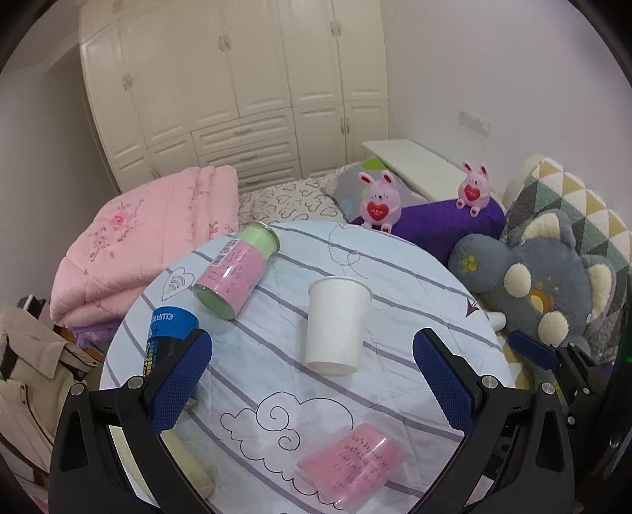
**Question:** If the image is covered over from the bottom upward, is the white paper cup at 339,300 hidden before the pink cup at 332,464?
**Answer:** no

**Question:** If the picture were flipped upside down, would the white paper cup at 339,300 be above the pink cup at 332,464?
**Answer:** no

